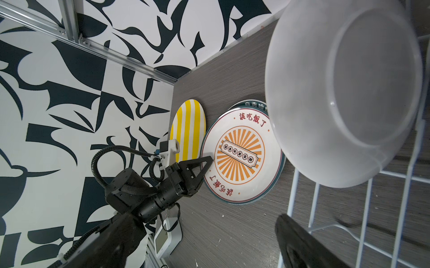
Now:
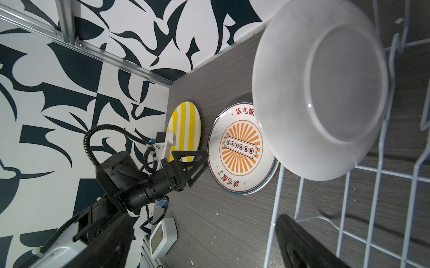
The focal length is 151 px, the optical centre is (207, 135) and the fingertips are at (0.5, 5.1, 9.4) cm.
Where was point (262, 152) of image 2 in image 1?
[263, 161]
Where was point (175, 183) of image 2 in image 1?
[182, 189]
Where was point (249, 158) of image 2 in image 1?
[247, 167]
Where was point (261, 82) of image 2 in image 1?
[275, 77]
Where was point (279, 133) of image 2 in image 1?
[294, 135]
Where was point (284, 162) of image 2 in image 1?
[299, 167]
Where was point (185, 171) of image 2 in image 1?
[193, 178]
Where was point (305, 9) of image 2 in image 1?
out of view
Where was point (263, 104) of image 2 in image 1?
[277, 103]
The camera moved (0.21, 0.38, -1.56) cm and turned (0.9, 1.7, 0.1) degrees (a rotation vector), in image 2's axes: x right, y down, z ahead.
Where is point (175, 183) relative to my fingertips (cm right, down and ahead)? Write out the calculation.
In image 1: (182, 189)
Lens distortion: small
With the camera's turn undone = (182, 189) rotated by (-0.9, -1.7, -0.1) degrees = (177, 192)
Parallax in y = 192 - 183 = 9 px, too small to triangulate
Depth by eye: about 31.1 cm
Right of the camera: about -6.5 cm
Down from the camera: about 9.3 cm
Offset = (right, down, depth) - fingertips = (-6.5, 9.3, 31.1) - (0.5, 5.1, 9.4) = (-7.0, 4.2, 21.7) cm
Between the fingers? no
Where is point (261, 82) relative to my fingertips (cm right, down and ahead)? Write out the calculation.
In image 1: (275, 77)
Lens distortion: small
With the camera's turn undone = (275, 77) rotated by (-0.9, -1.7, -0.1) degrees = (269, 80)
Parallax in x = 269 - 261 = 8 px, too small to triangulate
Depth by eye: about 14.3 cm
Right of the camera: about 5.2 cm
Down from the camera: about -4.7 cm
Offset = (right, down, depth) - fingertips = (5.2, -4.7, 14.3) - (0.5, 5.1, 9.4) = (4.7, -9.8, 4.9) cm
Between the fingers? no
